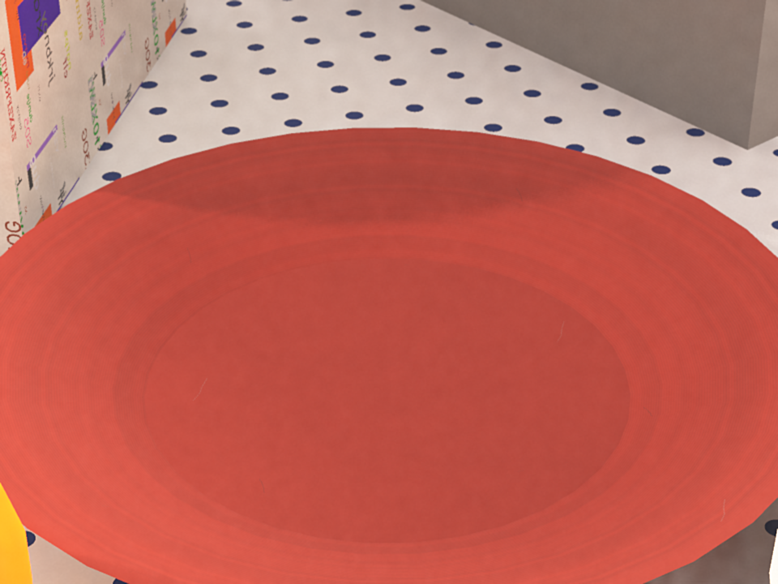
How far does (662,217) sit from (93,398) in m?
0.142

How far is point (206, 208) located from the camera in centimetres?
41.6

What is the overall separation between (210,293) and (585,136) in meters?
0.132

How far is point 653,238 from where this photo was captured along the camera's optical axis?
0.402m

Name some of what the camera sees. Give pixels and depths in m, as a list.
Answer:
- plate (388,367): 0.375 m

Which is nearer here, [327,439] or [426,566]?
[426,566]

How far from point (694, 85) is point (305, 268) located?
0.446 feet

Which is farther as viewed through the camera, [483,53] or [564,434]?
[483,53]

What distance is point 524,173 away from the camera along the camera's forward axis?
42.6 centimetres

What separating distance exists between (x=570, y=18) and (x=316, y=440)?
0.667ft

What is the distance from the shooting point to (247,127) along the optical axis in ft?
1.584

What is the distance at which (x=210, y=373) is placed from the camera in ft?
1.225

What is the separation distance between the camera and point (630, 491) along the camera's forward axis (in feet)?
1.084

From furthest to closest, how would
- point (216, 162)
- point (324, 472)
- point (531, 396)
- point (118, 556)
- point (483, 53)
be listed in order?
1. point (483, 53)
2. point (216, 162)
3. point (531, 396)
4. point (324, 472)
5. point (118, 556)

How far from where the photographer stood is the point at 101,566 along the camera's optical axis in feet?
0.975

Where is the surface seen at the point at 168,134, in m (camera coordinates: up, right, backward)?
(0.045, -0.062, -0.480)

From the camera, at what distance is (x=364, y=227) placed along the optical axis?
420 mm

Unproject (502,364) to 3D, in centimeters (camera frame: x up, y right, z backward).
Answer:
(-1.6, 2.5, -37.6)
